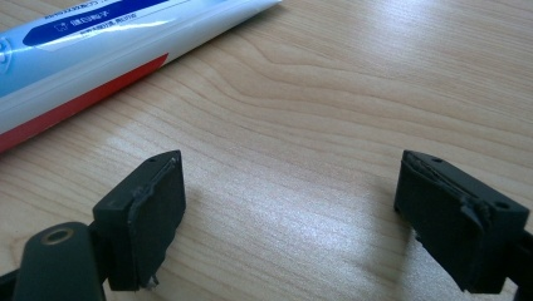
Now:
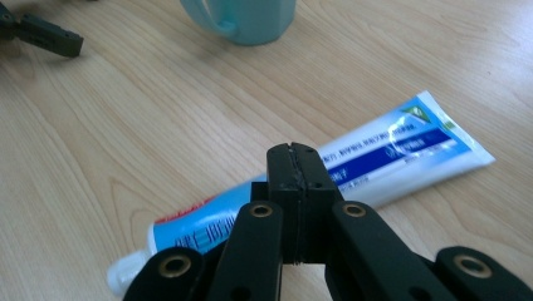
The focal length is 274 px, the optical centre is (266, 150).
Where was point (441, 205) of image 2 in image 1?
[247, 48]
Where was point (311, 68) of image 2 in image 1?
out of view
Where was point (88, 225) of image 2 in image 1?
out of view
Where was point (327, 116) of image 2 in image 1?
out of view
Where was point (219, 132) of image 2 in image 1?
out of view
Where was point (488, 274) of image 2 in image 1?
on the gripper
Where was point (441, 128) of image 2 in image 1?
out of view
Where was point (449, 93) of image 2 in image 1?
out of view
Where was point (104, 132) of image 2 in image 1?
out of view
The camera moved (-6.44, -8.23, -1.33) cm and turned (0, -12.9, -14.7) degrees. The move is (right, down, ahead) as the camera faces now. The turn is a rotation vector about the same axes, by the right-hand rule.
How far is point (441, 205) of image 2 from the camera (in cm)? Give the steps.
Match in image 1: (247, 48)
Lens distortion: small
With the camera's turn undone = (247, 48) rotated by (0, 12.9, 14.7) degrees = (336, 52)
Disparity in y = 52 - 205 = -153 px
Pixels from centre = 52 - 150 = -98 px
Depth = (focal length · move down - pixels from centre · move ahead) / disparity = (274 · (-8.23) - (-98) · (-1.33)) / (-153) = (-2255.02 - 130.34) / (-153) = -2385.36 / (-153) = 15.6 cm
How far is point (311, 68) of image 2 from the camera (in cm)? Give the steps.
Match in image 1: out of view, so can't triangulate
Depth ≈ 21.5 cm
